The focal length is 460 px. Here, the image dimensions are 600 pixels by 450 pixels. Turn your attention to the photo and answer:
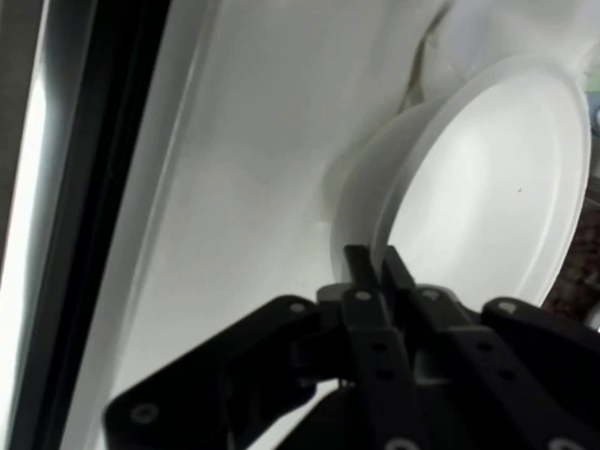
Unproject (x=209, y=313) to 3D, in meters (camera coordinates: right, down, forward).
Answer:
(-0.045, 0.044, 0.228)

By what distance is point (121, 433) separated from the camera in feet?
0.255

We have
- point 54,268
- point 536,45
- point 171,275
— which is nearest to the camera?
point 54,268

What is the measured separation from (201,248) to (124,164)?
0.054 m

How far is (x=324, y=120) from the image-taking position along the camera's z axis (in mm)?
214

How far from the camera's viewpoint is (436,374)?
109 mm

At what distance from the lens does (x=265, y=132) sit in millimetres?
196

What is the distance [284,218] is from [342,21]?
9.2 centimetres

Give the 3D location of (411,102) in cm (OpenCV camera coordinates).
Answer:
(5.7, -6.3, 24.1)

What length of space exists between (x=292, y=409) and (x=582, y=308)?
0.862 ft

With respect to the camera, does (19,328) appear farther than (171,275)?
No

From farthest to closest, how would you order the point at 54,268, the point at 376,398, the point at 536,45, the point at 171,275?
the point at 536,45
the point at 171,275
the point at 54,268
the point at 376,398

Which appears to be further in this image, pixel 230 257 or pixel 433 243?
pixel 433 243

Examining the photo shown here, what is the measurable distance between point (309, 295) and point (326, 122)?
107 millimetres

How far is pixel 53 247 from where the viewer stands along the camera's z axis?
0.162 metres

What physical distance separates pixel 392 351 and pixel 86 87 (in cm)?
12.2

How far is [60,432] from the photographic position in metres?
0.207

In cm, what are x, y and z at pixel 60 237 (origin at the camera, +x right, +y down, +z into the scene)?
(-8.6, 0.4, 16.3)

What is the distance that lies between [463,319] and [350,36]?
135 millimetres

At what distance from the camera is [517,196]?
0.237 m

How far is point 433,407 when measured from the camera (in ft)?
0.292

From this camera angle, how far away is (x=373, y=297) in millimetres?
128
